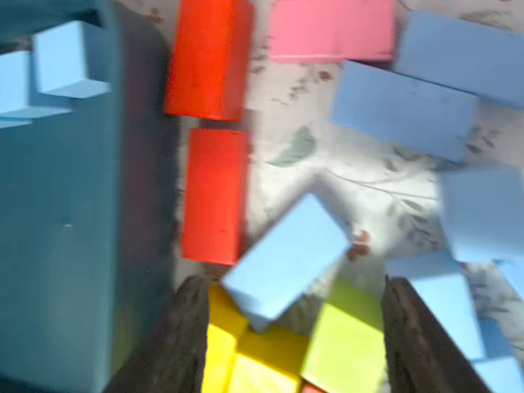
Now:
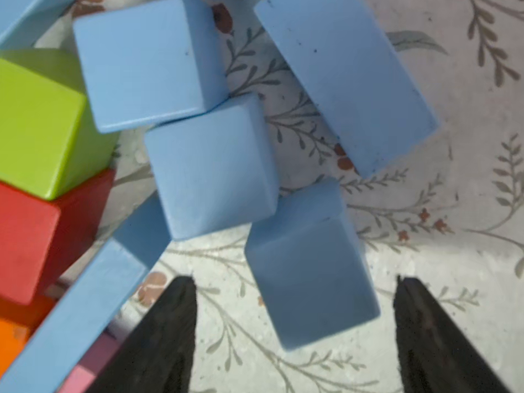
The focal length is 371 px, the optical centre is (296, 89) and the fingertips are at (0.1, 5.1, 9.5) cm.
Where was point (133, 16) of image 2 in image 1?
[430, 286]
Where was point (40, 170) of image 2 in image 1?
[360, 391]
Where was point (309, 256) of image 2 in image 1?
out of view
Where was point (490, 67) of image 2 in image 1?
out of view
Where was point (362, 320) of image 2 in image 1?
out of view
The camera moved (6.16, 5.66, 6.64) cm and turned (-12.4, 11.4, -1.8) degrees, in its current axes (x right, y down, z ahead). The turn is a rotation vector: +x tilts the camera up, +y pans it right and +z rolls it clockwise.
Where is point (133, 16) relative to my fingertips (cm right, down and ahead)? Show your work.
In image 1: (430, 286)
Lens distortion: small
With the camera's turn undone = (430, 286) rotated by (12.4, -11.4, 1.8) degrees = (339, 188)
Parallax in x = 339 - 133 = 206 px
Pixels from centre = 339 - 296 = 43 px
Depth = (focal length * move right - pixels from centre * move ahead) / parallax = (371 * 6.16 - 43 * 6.64) / 206 = (2285.36 - 285.52) / 206 = 1999.84 / 206 = 9.7 cm
Right of the camera = (x - centre x) * depth / focal length = (133 - 296) * 9.7 / 371 = -4.3 cm
Down from the camera = (y - centre y) * depth / focal length = (16 - 89) * 9.7 / 371 = -1.9 cm
From the fingertips = (right, down, depth) - fingertips = (-4.3, -1.9, 9.7) - (0.1, 5.1, 9.5) = (-4.4, -7.0, 0.2) cm
Is that point where the fingertips would close? no
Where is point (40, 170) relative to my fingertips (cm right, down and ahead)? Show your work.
In image 1: (360, 391)
Lens distortion: small
With the camera's turn undone = (360, 391) rotated by (12.4, -11.4, 1.8) degrees = (275, 274)
Parallax in x = 275 - 40 = 235 px
Pixels from centre = 275 - 296 = -21 px
Depth = (focal length * move right - pixels from centre * move ahead) / parallax = (371 * 6.16 - (-21) * 6.64) / 235 = (2285.36 - (-139.44)) / 235 = 2424.8 / 235 = 10.3 cm
Right of the camera = (x - centre x) * depth / focal length = (40 - 296) * 10.3 / 371 = -7.1 cm
Down from the camera = (y - centre y) * depth / focal length = (170 - 89) * 10.3 / 371 = 2.2 cm
From the fingertips = (right, down, depth) - fingertips = (-7.1, 2.2, 10.3) - (0.1, 5.1, 9.5) = (-7.2, -2.9, 0.8) cm
Is that point where the fingertips would close? no
